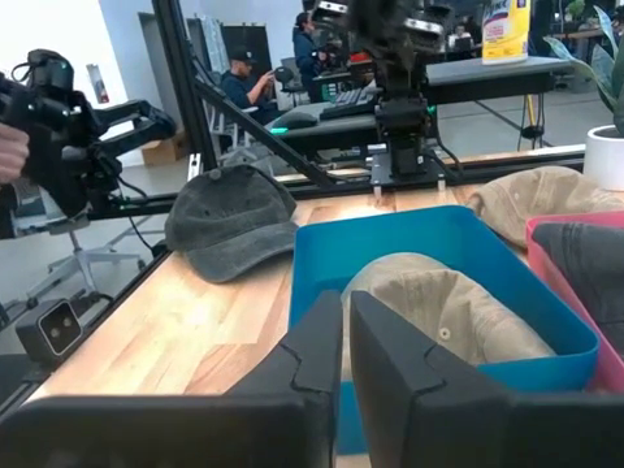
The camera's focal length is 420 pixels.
> The spot at [261, 241] or the spot at [549, 349], which one's closer?
the spot at [549, 349]
> I want to know how far the spot at [482, 191] is from the camera. No need to be exact.
20 inches
> How far off is the spot at [316, 177] from the spot at [207, 148]? No need to be exact.
8 inches
> From where this photo was taken, how far away is the spot at [316, 177]? No need to be exact.
31 inches
> From this vantage point, how far off is the spot at [619, 364]? No need to be exact.
9 inches
> Estimate the distance between the camera and the spot at [181, 66]. No need to be exact.
28 inches
> How far from the camera would you say the spot at [207, 148] is? No need to be exact.
30 inches
